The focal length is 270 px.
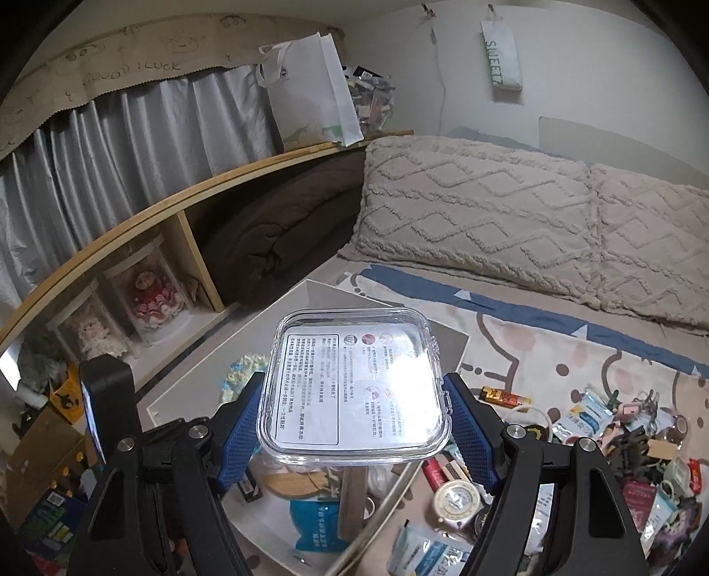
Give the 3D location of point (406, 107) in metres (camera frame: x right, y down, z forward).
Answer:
(0.218, -0.871, 0.964)

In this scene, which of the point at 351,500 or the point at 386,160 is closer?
the point at 351,500

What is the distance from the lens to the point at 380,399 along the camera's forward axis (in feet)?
0.34

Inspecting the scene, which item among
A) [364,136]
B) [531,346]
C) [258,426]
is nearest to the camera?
[258,426]

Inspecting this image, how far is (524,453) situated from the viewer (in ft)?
0.20

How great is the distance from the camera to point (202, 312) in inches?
22.73

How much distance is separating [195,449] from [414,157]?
74.6cm

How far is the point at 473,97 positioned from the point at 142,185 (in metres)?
1.20

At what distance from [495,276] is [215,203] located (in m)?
0.77

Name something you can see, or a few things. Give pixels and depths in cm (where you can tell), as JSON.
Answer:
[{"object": "blue packet", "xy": [317, 521], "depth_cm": 21.8}, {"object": "clear plastic square container", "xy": [355, 386]}, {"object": "wooden shelf", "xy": [133, 231], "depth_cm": 35.6}]

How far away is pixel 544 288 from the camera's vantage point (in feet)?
1.68

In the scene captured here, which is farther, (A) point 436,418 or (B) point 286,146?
(B) point 286,146

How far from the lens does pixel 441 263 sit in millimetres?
630

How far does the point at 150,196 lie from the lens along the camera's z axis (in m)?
0.59

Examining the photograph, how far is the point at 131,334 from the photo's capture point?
1.601 ft

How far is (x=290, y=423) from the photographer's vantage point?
0.312 feet

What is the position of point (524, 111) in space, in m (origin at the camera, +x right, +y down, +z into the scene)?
(0.635, -0.732, 0.693)

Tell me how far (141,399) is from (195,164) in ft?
2.24
